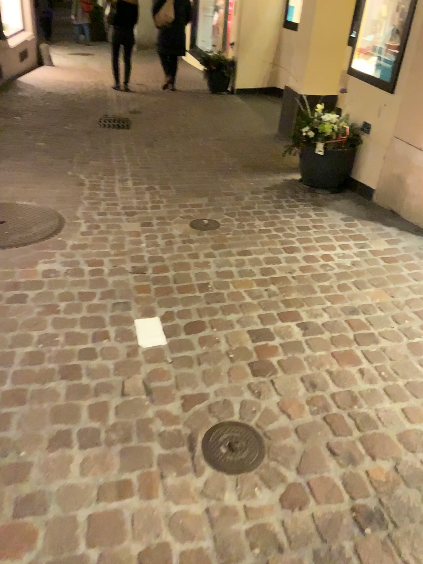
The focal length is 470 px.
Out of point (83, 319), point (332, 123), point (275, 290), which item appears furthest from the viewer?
point (332, 123)

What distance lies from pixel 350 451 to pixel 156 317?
1017 millimetres

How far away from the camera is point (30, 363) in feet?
5.93

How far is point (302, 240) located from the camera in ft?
9.61

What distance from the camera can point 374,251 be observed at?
9.22ft

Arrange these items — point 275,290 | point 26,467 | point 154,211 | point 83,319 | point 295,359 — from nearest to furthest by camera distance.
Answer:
1. point 26,467
2. point 295,359
3. point 83,319
4. point 275,290
5. point 154,211

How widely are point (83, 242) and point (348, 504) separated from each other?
2.03 meters

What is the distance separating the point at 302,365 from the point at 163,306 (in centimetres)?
72

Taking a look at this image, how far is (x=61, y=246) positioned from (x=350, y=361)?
5.66 ft

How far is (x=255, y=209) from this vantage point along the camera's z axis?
3.38 metres

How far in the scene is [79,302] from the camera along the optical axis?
7.24 ft

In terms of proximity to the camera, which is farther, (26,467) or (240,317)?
(240,317)

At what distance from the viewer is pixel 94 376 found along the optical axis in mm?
1764

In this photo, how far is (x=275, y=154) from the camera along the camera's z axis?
4.78 meters

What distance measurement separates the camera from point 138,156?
175 inches

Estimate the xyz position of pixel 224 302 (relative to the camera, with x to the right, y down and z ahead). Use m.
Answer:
(0.07, 0.13, 2.26)

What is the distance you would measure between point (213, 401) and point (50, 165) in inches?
120

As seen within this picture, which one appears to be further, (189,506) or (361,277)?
(361,277)

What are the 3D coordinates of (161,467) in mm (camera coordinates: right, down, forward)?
(-155, 593, 1448)

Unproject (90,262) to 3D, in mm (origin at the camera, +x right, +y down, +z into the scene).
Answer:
(-661, -75, 2562)

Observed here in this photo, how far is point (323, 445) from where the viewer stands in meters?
1.52

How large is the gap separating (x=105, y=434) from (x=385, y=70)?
3.05m
